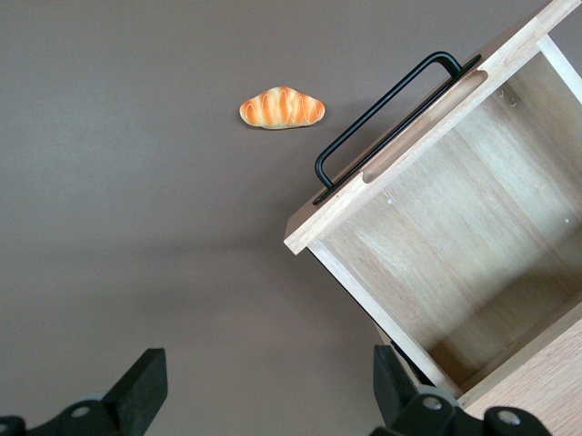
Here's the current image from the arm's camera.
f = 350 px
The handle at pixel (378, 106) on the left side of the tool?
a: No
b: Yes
a
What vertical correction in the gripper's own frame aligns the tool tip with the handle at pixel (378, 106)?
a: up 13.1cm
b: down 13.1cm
a
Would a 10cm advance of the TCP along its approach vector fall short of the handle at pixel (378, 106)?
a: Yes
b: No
a
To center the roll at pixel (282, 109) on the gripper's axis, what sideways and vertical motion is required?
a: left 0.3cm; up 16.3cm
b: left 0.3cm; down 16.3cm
a
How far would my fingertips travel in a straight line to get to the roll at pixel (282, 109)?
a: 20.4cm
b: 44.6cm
b
